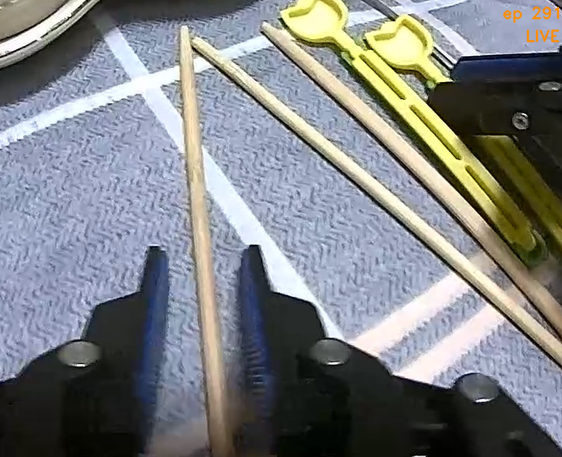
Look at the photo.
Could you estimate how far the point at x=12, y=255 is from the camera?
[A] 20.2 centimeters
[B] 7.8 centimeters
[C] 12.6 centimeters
C
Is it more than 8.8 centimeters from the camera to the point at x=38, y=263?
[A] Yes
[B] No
A
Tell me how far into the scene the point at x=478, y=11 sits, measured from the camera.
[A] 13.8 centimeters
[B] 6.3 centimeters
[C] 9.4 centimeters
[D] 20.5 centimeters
D
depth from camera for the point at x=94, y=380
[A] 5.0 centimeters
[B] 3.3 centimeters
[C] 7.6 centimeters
C
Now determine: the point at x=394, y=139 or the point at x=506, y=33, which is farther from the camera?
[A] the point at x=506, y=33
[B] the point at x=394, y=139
A
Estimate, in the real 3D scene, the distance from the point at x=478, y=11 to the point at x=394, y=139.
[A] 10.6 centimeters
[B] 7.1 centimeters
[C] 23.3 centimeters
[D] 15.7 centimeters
A
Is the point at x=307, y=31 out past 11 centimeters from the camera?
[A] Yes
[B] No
A
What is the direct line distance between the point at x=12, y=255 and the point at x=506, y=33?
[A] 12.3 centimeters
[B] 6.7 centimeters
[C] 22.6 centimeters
C
